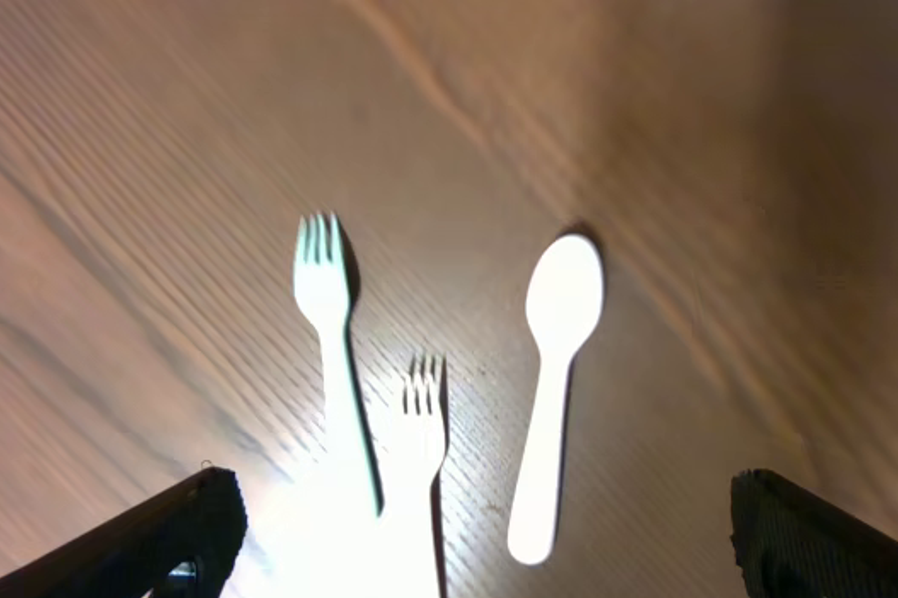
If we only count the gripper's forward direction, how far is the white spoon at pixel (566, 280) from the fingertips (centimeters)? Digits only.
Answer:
16.3
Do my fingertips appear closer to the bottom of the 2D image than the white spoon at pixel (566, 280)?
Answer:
yes
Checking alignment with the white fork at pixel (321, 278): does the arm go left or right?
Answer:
left
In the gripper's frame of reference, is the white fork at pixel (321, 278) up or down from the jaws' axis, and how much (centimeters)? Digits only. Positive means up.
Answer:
-3.3
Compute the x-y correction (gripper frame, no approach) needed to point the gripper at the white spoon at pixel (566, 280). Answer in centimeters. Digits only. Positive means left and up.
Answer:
[-4.1, -3.0]
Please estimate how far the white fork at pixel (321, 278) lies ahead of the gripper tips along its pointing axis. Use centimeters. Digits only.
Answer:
17.2
